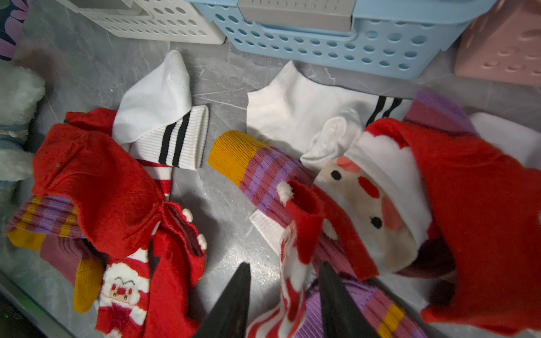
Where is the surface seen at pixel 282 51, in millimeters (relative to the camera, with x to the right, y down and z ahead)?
(4, -106, 189)

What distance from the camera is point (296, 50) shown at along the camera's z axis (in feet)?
0.594

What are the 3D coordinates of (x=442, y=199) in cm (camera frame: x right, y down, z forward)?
(9.6, 1.9, 11.2)

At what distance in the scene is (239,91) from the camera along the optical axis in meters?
0.221

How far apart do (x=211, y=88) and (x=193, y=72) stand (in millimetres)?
36

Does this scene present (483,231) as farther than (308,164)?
No

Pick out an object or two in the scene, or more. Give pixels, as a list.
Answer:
- red-and-white striped sock (289, 292)

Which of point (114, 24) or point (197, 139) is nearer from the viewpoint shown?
point (197, 139)

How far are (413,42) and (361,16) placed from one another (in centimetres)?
4.7

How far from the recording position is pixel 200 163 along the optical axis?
0.729 feet

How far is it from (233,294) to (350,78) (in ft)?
0.635

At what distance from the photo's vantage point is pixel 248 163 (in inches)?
6.89

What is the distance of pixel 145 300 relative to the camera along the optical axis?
219mm

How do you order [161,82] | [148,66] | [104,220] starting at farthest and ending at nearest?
[148,66] > [161,82] > [104,220]

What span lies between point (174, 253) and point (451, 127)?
0.859 feet

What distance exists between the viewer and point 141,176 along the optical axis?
0.219m

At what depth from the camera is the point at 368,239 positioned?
123 mm

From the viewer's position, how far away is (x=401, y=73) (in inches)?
6.46
